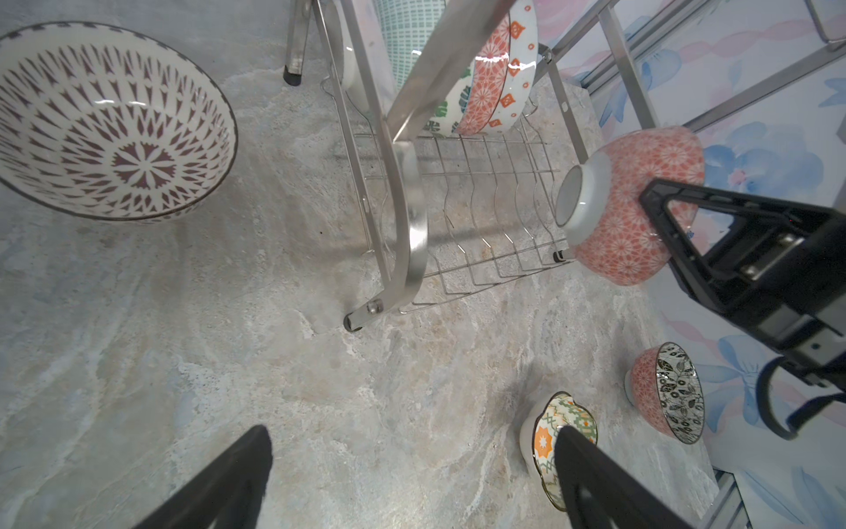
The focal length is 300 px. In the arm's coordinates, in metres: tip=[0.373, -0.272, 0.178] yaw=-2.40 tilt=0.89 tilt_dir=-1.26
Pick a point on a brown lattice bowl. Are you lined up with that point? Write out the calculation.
Brown lattice bowl: pixel (119, 129)
Spot straight below the gripper: (317, 403)
Gap right in the picture ≈ -0.150 m
Gap up in the picture ≈ 0.167 m
Picture right, in the arm's axes = (cos(yaw), sin(yaw)) = (cos(-2.40), sin(-2.40)) = (-0.737, -0.675)
Picture up, in the arm's axes = (-sin(yaw), cos(yaw)) = (0.675, -0.737)
Move = gap right * picture right + gap up * picture up = -0.150 * (-0.737, -0.675) + 0.167 * (0.675, -0.737) = (0.223, -0.022) m
Goal = tip + move = (0.373, -0.272) + (0.223, -0.022) = (0.596, -0.294) m
Length of the move = sqrt(0.223^2 + (-0.022)^2) = 0.224 m
Lined up (within 0.02 m)? 0.224 >= 0.02, so no
